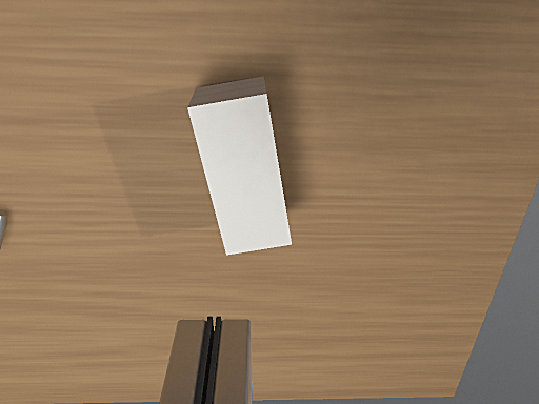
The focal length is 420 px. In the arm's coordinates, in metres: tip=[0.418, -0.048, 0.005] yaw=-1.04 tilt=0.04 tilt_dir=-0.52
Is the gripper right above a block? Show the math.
Block: pixel (241, 164)
Going straight down, the gripper lands at: (230, 168)
Gap right in the picture ~ 0.004 m
Gap up in the picture ~ 0.001 m
Picture right, in the arm's axes = (cos(yaw), sin(yaw)) = (cos(-1.04), sin(-1.04)) = (0.506, -0.862)
Picture up, in the arm's axes = (-sin(yaw), cos(yaw)) = (0.862, 0.506)
Move = gap right * picture right + gap up * picture up = 0.004 * (0.506, -0.862) + 0.001 * (0.862, 0.506) = (0.003, -0.003) m
Goal = tip + move = (0.418, -0.048) + (0.003, -0.003) = (0.421, -0.051) m
Length of the move = sqrt(0.003**2 + (-0.003)**2) = 0.004 m
Lined up (within 0.02 m)? 0.004 < 0.02, so yes
